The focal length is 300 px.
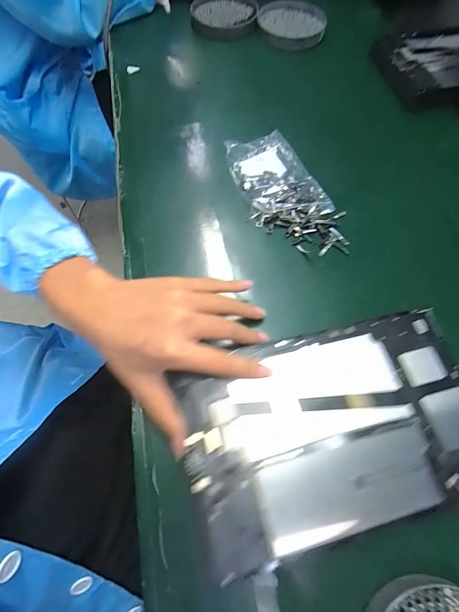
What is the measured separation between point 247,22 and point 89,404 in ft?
2.155

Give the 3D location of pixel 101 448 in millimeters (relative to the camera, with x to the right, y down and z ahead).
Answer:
(-152, 170, 363)

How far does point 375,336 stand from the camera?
275mm

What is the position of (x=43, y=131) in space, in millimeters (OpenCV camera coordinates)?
(-382, -357, 618)

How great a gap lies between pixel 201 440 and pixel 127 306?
0.384 feet

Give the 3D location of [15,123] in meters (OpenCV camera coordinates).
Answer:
(-0.442, -0.377, 0.621)

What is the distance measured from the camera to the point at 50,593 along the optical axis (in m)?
0.283

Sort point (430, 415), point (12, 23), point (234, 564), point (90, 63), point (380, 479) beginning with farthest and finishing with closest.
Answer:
point (90, 63)
point (12, 23)
point (430, 415)
point (380, 479)
point (234, 564)

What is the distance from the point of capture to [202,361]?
0.230 metres

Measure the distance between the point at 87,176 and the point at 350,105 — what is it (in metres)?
0.646

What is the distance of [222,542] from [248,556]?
1.9 cm

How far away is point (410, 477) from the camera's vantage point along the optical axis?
8.95 inches

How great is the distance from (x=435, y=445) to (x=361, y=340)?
95mm

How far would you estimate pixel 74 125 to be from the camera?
2.243 ft

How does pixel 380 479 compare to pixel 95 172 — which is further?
pixel 95 172

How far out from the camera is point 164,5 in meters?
0.574

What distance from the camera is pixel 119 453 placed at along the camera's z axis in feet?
1.229

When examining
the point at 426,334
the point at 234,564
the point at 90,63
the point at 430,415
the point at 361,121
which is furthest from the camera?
the point at 90,63

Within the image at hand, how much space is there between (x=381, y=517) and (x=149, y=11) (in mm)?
804

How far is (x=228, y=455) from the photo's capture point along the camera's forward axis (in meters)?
0.230

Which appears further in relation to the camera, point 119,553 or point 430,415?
point 119,553

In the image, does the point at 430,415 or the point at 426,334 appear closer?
the point at 430,415

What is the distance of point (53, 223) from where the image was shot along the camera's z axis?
28.0 centimetres
